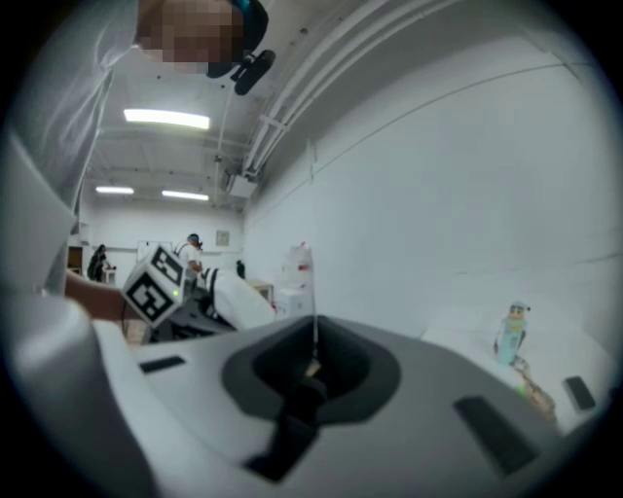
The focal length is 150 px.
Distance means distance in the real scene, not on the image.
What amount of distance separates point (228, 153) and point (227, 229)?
9.761 feet

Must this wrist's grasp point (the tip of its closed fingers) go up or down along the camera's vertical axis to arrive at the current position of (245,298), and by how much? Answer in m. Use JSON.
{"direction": "down", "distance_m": 0.033}

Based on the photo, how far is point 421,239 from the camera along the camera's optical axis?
72.6 centimetres

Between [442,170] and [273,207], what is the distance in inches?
98.54

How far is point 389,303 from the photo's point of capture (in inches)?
33.67

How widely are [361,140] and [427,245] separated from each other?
3.256ft

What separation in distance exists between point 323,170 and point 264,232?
6.407 ft

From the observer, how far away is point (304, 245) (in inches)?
60.73

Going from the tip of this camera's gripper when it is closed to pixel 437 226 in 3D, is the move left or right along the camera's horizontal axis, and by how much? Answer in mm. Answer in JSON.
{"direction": "right", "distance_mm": 667}

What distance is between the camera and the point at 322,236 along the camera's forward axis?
56.33 inches

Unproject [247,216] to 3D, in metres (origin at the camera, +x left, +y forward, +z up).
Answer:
(2.238, 4.525, 0.925)

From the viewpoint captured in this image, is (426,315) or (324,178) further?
(324,178)

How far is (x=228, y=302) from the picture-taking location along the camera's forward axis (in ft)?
0.649

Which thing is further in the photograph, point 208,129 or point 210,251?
point 210,251

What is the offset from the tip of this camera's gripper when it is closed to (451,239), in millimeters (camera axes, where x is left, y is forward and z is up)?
(-708, 491, 77)

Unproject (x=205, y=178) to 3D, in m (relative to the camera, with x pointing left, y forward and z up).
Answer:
(2.930, 3.176, 1.763)

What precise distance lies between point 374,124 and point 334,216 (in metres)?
0.876

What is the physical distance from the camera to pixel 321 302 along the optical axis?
1.394m

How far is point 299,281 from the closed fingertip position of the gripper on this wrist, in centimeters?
140.2

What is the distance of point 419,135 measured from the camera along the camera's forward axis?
691 millimetres

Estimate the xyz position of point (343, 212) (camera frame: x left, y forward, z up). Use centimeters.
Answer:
(-23.6, 122.5, 27.4)

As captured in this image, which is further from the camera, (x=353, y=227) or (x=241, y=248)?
(x=241, y=248)

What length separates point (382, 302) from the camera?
0.902 meters

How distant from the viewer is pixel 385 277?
0.895m

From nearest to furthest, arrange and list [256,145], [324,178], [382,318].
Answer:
[382,318] → [324,178] → [256,145]

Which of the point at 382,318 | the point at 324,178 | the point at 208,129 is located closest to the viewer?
the point at 382,318

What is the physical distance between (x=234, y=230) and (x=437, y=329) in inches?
222.31
